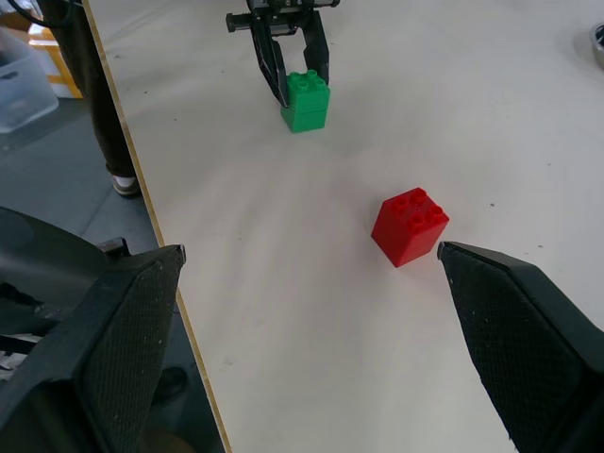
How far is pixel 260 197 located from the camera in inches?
11.09

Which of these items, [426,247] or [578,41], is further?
[578,41]

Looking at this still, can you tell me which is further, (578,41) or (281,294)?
(578,41)

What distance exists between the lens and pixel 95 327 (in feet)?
0.200

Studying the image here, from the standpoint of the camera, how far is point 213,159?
1.002 ft

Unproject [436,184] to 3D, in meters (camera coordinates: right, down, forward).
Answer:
(0.110, -0.032, 0.292)

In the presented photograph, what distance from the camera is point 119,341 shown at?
0.065 m

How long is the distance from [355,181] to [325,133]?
0.201 feet

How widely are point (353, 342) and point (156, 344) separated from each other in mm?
154

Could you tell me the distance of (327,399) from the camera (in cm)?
19.6

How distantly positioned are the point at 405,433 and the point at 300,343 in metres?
0.070

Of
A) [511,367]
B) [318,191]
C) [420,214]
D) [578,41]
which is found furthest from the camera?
[578,41]

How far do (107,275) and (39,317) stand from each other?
453 millimetres

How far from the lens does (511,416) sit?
71 mm

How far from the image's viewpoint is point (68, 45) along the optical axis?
0.809 m

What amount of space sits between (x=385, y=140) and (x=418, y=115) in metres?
0.051

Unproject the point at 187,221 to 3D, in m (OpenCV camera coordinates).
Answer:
(-0.077, -0.003, 0.267)

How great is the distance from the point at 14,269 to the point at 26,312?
0.068 meters

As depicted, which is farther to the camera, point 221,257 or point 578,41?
point 578,41

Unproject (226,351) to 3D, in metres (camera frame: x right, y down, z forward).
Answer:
(-0.039, 0.072, 0.212)

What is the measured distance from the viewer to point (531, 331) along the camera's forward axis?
0.216ft

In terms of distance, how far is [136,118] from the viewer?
0.335 meters

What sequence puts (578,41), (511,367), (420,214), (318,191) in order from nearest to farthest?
(511,367)
(420,214)
(318,191)
(578,41)
